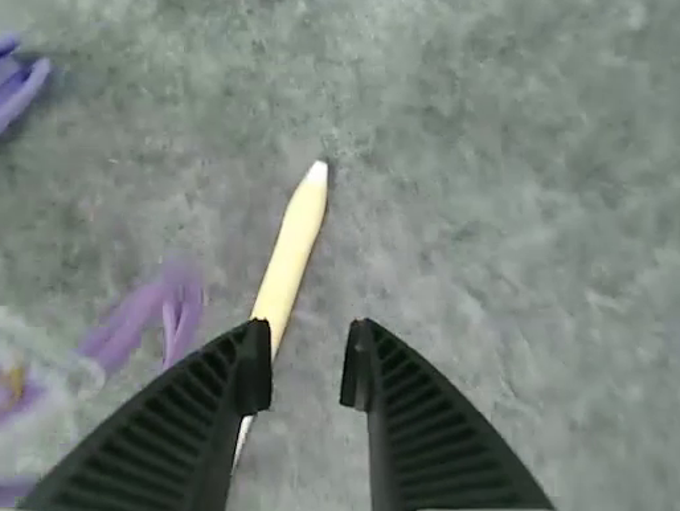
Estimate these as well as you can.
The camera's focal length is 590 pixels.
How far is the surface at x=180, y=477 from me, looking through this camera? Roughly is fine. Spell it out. eighty-seven millimetres
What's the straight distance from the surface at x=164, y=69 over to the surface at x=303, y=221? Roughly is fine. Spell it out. sixty-nine millimetres
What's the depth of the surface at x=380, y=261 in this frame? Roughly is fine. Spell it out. one hundred eighty-eight millimetres
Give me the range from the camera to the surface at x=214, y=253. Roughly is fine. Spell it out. one hundred ninety-nine millimetres
